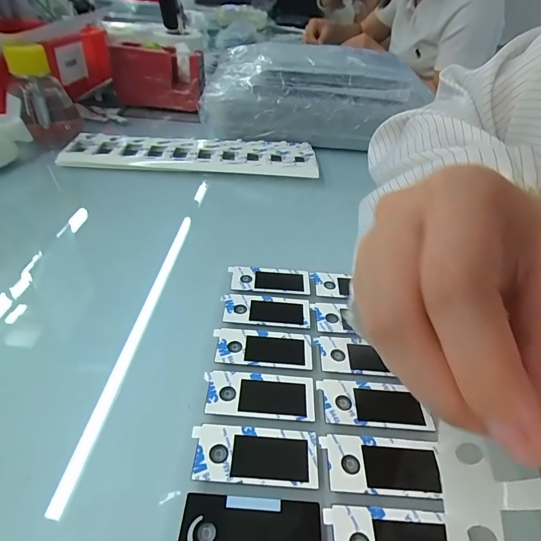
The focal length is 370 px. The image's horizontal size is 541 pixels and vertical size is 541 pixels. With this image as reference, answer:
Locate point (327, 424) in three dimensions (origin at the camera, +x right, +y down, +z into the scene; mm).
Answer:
(31, 82, 195)

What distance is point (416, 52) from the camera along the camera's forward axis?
92.8cm

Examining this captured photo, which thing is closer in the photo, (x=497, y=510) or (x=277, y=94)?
(x=497, y=510)

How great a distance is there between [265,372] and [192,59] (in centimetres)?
50.5

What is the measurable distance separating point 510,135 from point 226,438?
0.905 feet

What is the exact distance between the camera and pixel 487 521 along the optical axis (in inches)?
4.92

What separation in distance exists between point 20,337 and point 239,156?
1121mm

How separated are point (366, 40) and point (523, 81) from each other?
0.888 meters

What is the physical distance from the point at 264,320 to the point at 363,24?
1138 millimetres

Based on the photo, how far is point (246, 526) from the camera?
0.157m

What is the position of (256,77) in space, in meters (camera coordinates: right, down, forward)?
(-0.017, -0.233, 0.440)

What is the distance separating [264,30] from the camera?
1.330m

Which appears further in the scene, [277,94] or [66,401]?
[66,401]

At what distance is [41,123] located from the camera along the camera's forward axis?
452 millimetres

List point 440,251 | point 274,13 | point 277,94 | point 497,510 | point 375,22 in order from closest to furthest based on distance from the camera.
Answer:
point 440,251
point 497,510
point 277,94
point 375,22
point 274,13

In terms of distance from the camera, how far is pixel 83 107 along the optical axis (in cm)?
54.3

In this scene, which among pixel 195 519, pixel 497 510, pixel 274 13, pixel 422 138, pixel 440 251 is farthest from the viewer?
pixel 274 13

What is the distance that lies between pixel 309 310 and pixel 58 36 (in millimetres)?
578

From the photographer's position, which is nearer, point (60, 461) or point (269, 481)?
point (269, 481)

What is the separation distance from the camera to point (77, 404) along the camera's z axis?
1130 mm

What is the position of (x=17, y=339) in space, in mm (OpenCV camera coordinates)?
(-810, 222, 1168)

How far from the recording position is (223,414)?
195 millimetres

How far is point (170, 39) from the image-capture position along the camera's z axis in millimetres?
605
